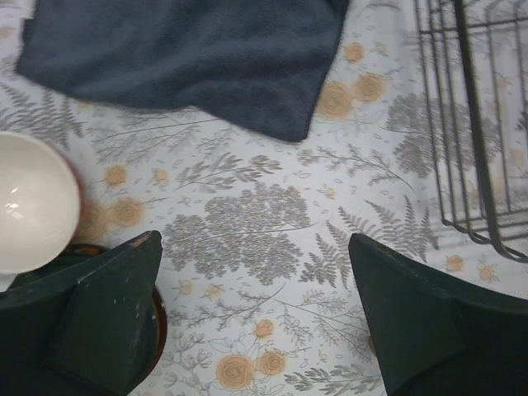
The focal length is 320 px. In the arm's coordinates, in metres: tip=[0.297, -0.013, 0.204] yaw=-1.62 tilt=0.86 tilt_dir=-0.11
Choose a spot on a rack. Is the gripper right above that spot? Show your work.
Rack: pixel (487, 169)
Spot straight below the gripper: (243, 215)
Error right in the image ≈ 0.171 m
Error up in the image ≈ 0.040 m
Image right, in the arm's axes = (cos(yaw), sin(yaw)) = (cos(-1.62), sin(-1.62)) = (-0.049, -0.999)
Image up, in the arm's axes = (-sin(yaw), cos(yaw)) = (0.999, -0.049)
Move = error right × image right + error up × image up = 0.171 × (-0.049, -0.999) + 0.040 × (0.999, -0.049) = (0.032, -0.173) m
New position = tip + move = (0.297, -0.013) + (0.032, -0.173) = (0.329, -0.186) m
Distance to move = √(0.032² + (-0.173)²) = 0.176 m
Lined up (within 0.02 m)? 0.176 ≥ 0.02, so no
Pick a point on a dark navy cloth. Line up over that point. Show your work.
Dark navy cloth: pixel (246, 61)
Spot straight below the gripper: (243, 215)
Error right in the image ≈ 0.002 m
Error up in the image ≈ 0.148 m
Image right, in the arm's axes = (cos(yaw), sin(yaw)) = (cos(-1.62), sin(-1.62)) = (-0.049, -0.999)
Image up, in the arm's axes = (-sin(yaw), cos(yaw)) = (0.999, -0.049)
Move = error right × image right + error up × image up = 0.002 × (-0.049, -0.999) + 0.148 × (0.999, -0.049) = (0.148, -0.009) m
New position = tip + move = (0.297, -0.013) + (0.148, -0.009) = (0.445, -0.022) m
Distance to move = √(0.148² + (-0.009)²) = 0.148 m
Already lined up (within 0.02 m)? 0.148 ≥ 0.02, so no
